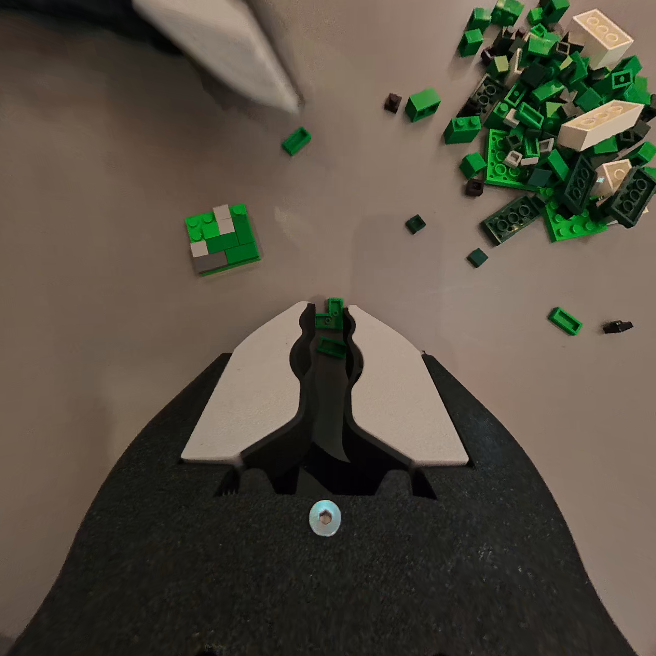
Euclidean distance the spot at x=409, y=186 to the small green-and-grey assembly at x=223, y=239 - 10.8 cm
the small green-and-grey assembly at x=223, y=239 camera depth - 14.3 cm
distance camera to the spot at x=62, y=436 - 13.3 cm
the spot at x=409, y=186 distance from viewpoint - 15.8 cm
point-to-point distance the spot at x=364, y=348–the spot at x=51, y=175 - 19.2 cm
distance camera to the spot at x=51, y=175 - 14.8 cm
distance from the spot at x=272, y=249 to the spot at x=62, y=436 - 13.8 cm
